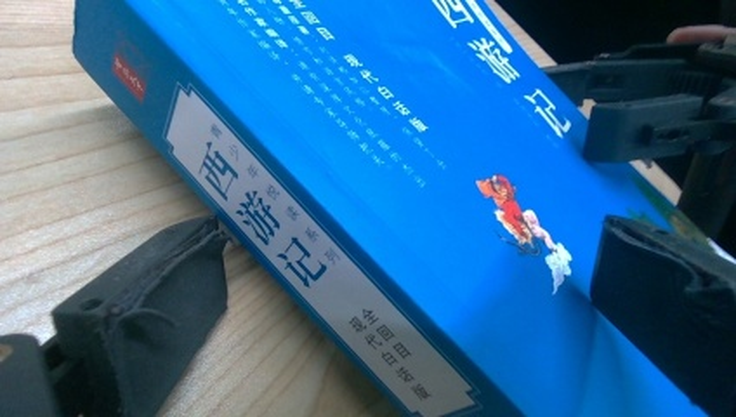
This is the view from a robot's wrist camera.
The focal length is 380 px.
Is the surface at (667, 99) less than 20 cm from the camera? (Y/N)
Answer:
Y
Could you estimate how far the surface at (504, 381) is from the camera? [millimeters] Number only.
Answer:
73
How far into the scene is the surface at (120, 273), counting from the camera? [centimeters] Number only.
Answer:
6.1
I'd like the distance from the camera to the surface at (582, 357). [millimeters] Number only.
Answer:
79
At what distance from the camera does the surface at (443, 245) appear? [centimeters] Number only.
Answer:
8.3
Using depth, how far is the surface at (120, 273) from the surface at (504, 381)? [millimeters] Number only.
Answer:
71
